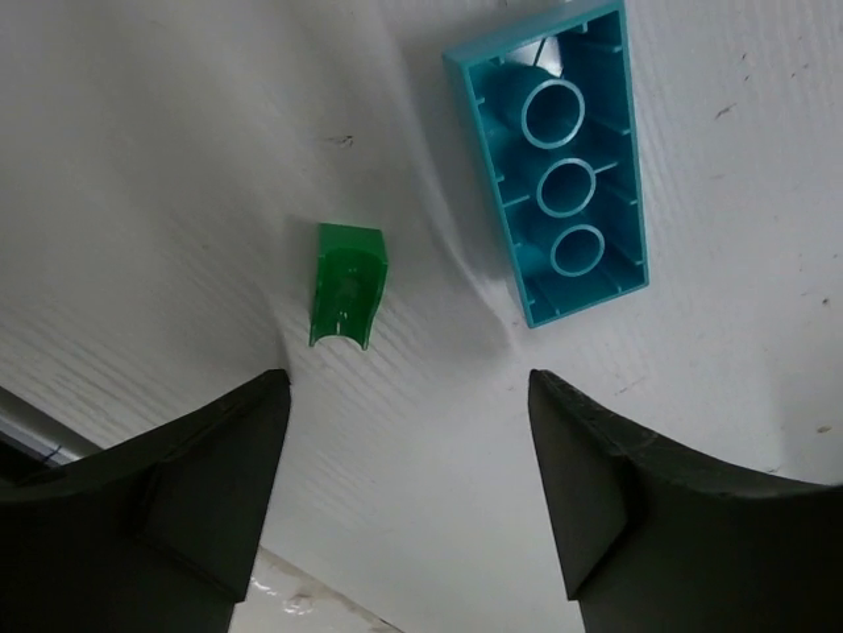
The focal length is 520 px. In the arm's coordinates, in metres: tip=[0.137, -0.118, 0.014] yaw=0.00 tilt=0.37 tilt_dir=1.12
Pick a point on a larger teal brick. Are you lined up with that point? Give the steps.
Larger teal brick: pixel (560, 158)
Spot straight below the gripper: (401, 364)
Offset right in the image ≈ 0.032 m
Offset up in the image ≈ 0.066 m
Image right, in the arm's axes = (cos(yaw), sin(yaw)) = (cos(0.00), sin(0.00)) = (1.000, 0.000)
Image up, in the arm's axes = (-sin(yaw), cos(yaw)) = (0.000, 1.000)
Move = offset right × image right + offset up × image up = 0.032 × (1.000, 0.000) + 0.066 × (0.000, 1.000) = (0.032, 0.066) m
Target = tip + move = (0.137, -0.118) + (0.032, 0.066) = (0.169, -0.052) m
Distance to move = √(0.032² + 0.066²) = 0.073 m
Lined up (within 0.02 m)? 0.073 ≥ 0.02, so no
